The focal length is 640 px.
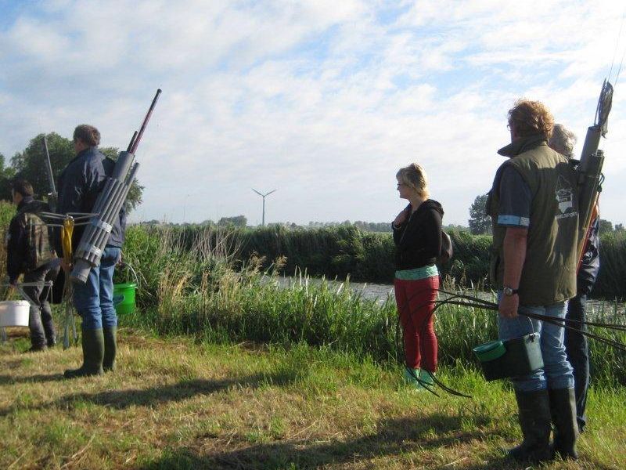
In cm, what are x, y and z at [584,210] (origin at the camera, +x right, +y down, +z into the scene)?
(155, -14, 367)

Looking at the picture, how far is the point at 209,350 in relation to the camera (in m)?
7.08

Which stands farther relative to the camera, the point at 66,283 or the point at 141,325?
the point at 141,325

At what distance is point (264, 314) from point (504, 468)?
16.9ft

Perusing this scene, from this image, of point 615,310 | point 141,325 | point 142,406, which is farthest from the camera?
point 141,325

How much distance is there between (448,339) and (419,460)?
3233 millimetres

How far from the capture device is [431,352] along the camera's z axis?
525cm

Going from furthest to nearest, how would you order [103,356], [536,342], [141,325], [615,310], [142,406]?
[141,325]
[615,310]
[103,356]
[142,406]
[536,342]

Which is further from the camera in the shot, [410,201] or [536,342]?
[410,201]

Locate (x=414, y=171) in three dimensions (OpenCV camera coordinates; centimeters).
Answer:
(85, -53, 538)

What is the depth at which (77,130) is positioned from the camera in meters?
5.64

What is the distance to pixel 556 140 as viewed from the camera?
426 cm

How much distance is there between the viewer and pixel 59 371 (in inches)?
229

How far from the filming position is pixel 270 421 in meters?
4.40

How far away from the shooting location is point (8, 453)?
3715 mm

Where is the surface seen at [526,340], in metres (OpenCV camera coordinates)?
(1.14, 0.56, 3.44)

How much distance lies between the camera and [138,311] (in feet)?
31.7

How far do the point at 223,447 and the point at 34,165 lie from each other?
32.1 m

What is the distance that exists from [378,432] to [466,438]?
0.56 m

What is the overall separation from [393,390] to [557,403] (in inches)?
72.9

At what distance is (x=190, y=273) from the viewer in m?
11.0

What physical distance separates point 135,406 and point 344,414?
1.54 metres

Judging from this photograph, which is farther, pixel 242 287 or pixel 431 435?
pixel 242 287
